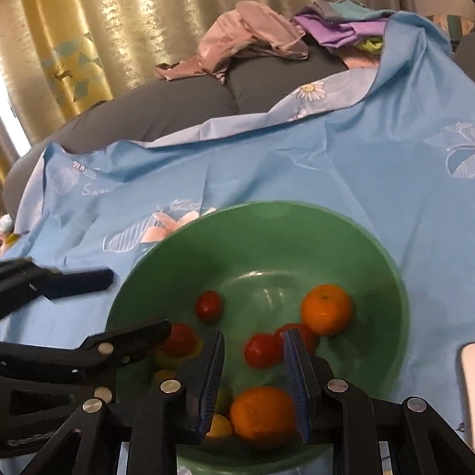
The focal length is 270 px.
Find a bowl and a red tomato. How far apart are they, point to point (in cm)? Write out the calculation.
Bowl: pixel (259, 253), depth ≈ 24.6 cm
Red tomato: pixel (209, 305), depth ≈ 23.7 cm
Offset in the image plane ≈ 6.6 cm
Depth offset = 24.6 - 23.7 = 0.9 cm
Straight-line distance = √(offset in the image plane² + depth offset²) = √(6.6² + 0.9²) = 6.7 cm
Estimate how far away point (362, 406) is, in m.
0.07
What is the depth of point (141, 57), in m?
0.68
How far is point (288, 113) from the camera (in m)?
0.47
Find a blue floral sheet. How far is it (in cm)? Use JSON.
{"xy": [409, 152], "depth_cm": 39.8}
